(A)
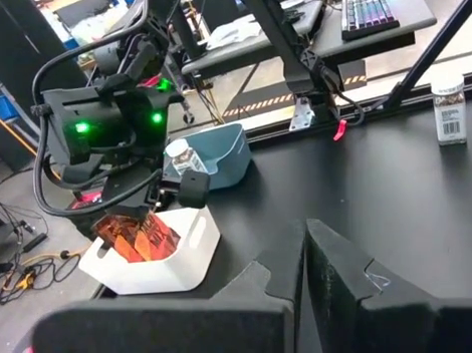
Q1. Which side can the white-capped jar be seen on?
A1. right

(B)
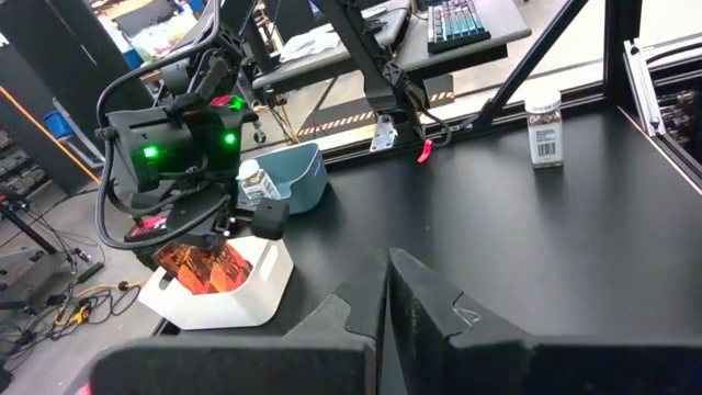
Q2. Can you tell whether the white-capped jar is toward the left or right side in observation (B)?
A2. right

